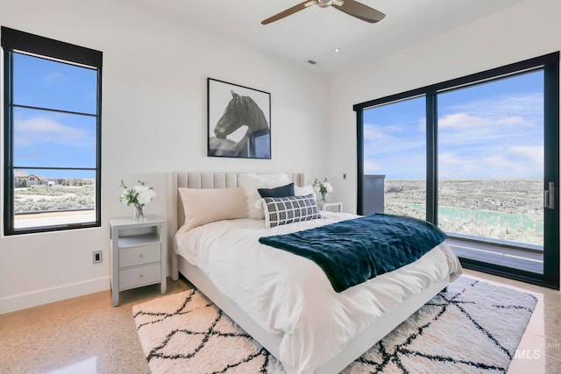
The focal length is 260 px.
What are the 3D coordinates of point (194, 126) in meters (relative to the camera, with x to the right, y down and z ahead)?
(-1.02, -0.72, 3.06)

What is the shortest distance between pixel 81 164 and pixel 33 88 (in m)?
0.74

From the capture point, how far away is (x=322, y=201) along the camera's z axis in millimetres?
4266

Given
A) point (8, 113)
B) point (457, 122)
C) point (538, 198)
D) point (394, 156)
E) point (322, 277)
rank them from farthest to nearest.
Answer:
1. point (394, 156)
2. point (457, 122)
3. point (538, 198)
4. point (8, 113)
5. point (322, 277)

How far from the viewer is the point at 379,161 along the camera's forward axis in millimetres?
4051

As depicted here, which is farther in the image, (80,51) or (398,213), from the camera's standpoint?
(398,213)

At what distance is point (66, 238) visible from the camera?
2352 mm

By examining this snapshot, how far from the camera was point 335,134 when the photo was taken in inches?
179

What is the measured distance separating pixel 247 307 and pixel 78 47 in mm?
2740

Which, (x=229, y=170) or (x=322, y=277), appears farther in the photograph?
(x=229, y=170)

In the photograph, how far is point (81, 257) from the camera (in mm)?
2420

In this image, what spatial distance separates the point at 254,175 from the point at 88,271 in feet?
6.31

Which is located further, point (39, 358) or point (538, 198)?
point (538, 198)

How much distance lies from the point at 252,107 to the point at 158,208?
1.77 meters

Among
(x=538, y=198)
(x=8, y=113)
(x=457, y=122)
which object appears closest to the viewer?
(x=8, y=113)

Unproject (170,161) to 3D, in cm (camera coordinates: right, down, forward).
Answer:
(-123, -28, 290)

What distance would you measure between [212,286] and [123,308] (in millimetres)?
796

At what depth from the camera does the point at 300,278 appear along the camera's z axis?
52.1 inches

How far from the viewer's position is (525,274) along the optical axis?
2.72 metres

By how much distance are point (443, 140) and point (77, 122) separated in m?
4.15

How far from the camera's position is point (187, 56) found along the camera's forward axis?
118 inches

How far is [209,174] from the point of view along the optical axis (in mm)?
3072

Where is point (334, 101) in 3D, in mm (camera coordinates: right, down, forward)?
(946, -1507, 4543)
